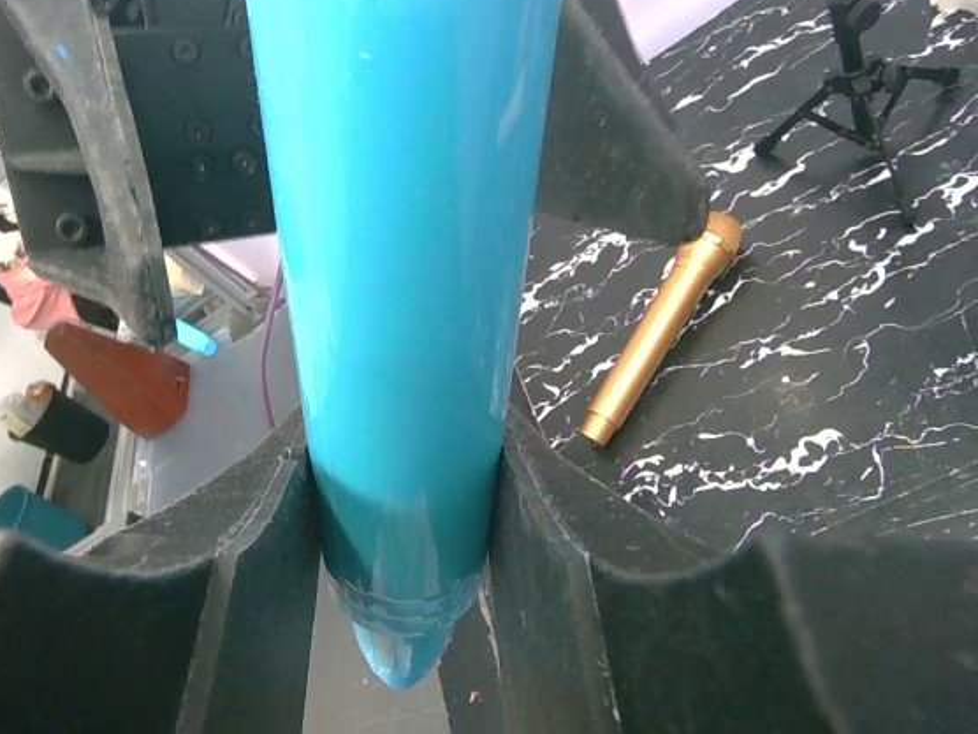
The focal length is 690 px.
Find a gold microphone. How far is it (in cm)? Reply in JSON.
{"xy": [702, 263], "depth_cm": 59.5}
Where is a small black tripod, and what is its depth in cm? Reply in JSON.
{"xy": [855, 13], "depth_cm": 49.5}
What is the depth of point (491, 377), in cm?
9.5
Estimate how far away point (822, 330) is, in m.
0.54
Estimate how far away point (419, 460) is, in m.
0.10
